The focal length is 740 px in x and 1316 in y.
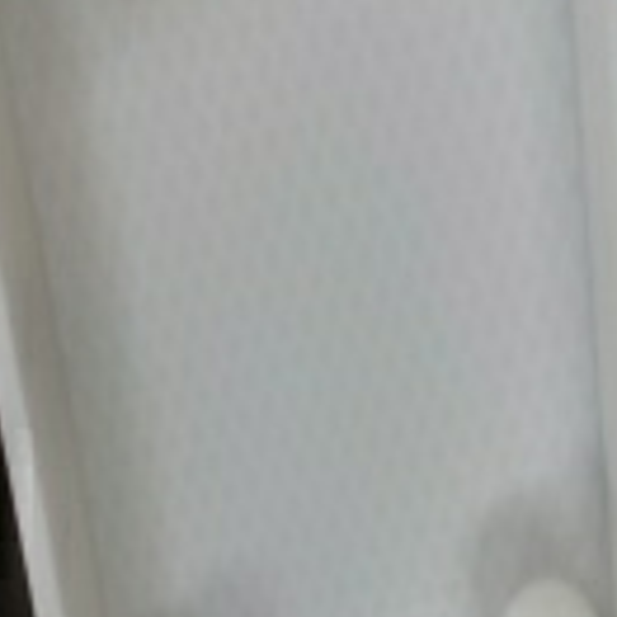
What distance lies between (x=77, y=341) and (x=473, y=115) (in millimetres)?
109

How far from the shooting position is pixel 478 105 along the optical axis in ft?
0.626

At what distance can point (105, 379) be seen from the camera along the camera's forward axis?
0.200 metres

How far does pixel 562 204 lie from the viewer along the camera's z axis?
0.194 metres

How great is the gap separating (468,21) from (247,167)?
0.194 ft

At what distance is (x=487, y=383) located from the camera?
199 mm

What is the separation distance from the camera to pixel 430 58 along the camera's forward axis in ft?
0.622

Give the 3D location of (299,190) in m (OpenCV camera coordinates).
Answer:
(-0.002, -0.017, 0.194)

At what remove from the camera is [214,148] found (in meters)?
0.193

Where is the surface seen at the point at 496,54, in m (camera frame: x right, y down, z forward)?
(0.047, -0.036, 0.189)

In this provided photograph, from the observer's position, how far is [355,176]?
0.193 metres

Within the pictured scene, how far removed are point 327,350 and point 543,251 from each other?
0.058m

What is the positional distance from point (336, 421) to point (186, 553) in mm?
47

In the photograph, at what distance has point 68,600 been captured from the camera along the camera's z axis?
186 mm

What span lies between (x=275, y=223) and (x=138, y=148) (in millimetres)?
37

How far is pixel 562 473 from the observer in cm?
20.2

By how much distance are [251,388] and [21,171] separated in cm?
6.6

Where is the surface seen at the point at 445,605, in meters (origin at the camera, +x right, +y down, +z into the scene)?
(0.038, 0.047, 0.207)
